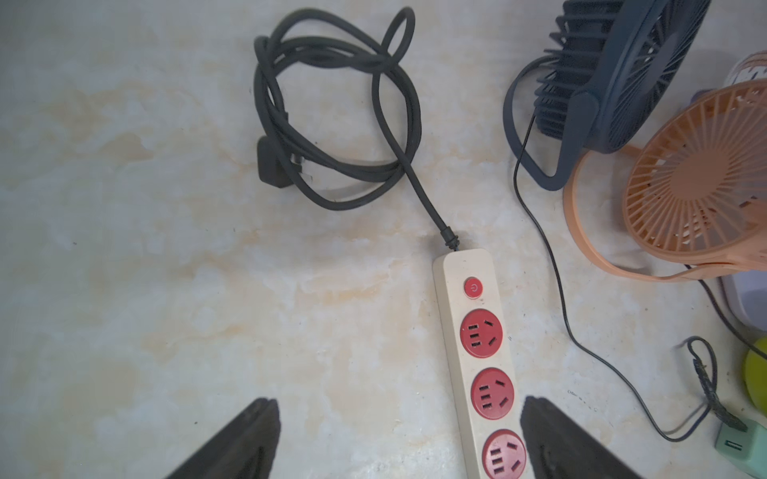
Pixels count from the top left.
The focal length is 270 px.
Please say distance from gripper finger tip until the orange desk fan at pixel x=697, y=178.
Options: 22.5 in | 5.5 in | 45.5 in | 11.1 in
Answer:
11.1 in
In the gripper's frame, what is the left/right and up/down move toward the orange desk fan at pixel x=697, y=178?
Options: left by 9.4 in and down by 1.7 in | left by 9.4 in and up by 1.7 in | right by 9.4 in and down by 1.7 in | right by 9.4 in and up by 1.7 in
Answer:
right by 9.4 in and up by 1.7 in
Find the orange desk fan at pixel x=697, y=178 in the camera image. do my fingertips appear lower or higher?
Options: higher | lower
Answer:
lower
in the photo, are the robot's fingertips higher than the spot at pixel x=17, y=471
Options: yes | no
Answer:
yes
